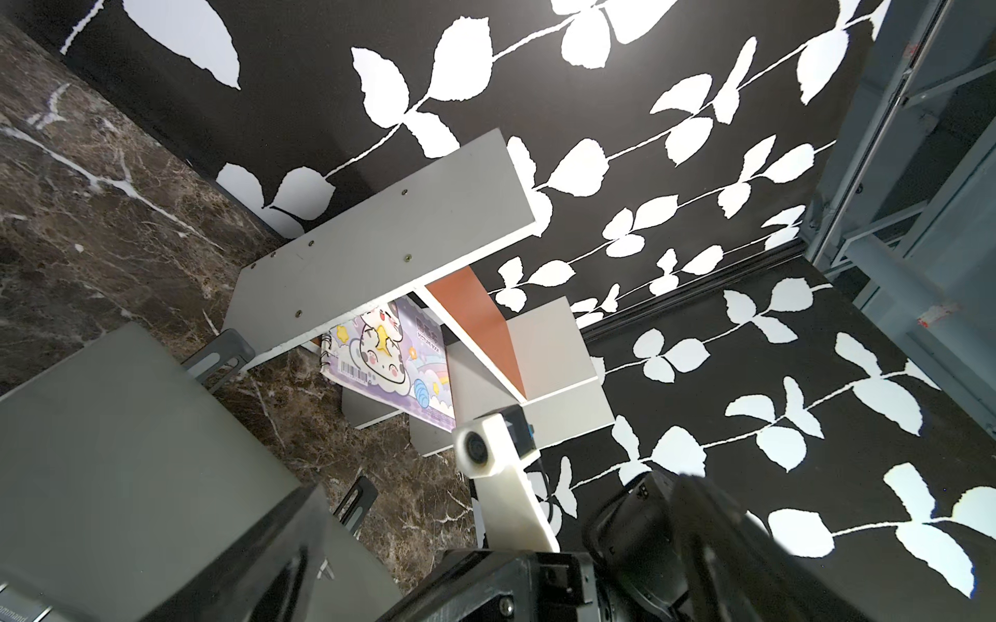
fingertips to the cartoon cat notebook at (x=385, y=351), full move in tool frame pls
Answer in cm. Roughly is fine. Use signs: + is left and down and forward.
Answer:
[13, 16, 31]
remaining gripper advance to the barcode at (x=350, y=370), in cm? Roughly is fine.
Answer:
23
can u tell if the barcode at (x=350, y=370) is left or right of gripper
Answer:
left
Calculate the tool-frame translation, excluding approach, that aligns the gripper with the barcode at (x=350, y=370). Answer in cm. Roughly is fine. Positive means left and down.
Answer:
[14, 14]
